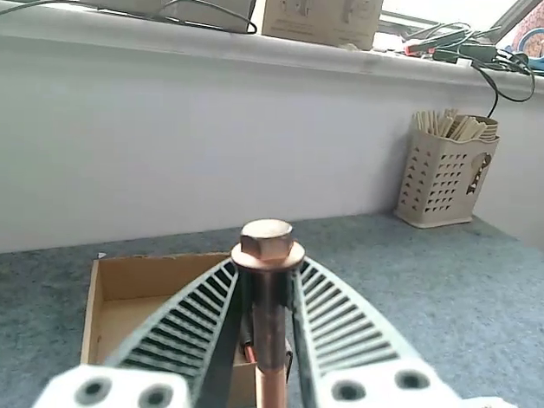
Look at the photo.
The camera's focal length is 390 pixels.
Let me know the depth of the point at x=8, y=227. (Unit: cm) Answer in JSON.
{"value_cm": 43.4}
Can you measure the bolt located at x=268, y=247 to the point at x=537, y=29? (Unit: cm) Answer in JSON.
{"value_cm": 72.6}
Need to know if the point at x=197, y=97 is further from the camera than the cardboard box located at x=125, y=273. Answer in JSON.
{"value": true}
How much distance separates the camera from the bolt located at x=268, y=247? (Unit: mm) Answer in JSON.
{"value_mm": 113}
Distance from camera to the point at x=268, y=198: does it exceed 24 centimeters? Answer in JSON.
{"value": true}
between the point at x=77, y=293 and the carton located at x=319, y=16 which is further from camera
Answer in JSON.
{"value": "carton located at x=319, y=16"}
